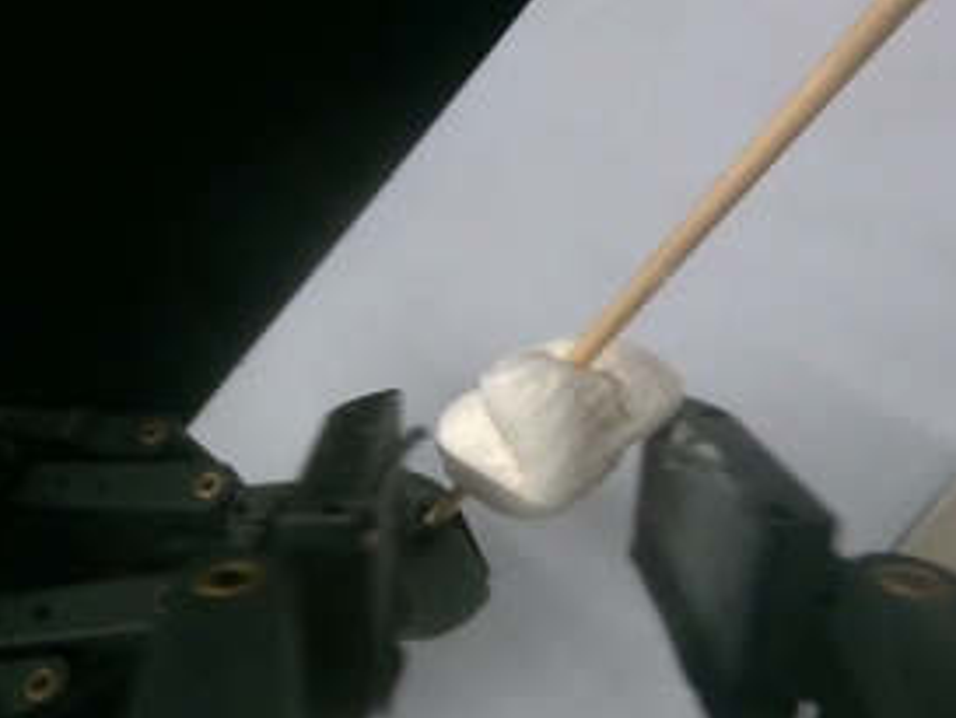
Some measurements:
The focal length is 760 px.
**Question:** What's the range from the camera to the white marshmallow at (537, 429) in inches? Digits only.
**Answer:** 3.4

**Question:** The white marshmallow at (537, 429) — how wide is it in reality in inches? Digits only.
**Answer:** 0.7

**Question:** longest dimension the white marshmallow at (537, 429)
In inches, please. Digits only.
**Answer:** 1.0

